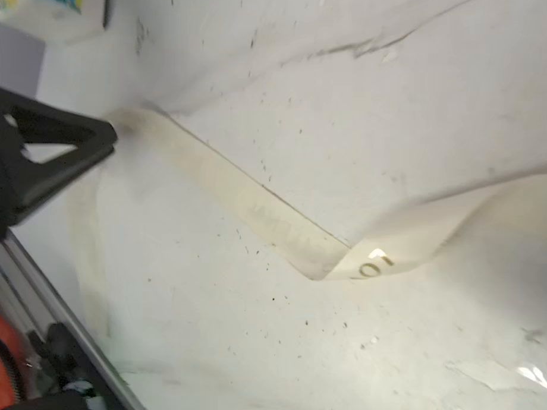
At what distance from the camera does point 69,359 appear? Roughly is fine.
Around 0.36 meters
Measured from the camera, is point 189,107 farther than point 289,88?
Yes
Tell me if point 312,397 is nearer to the camera than 0.1 meters.
No
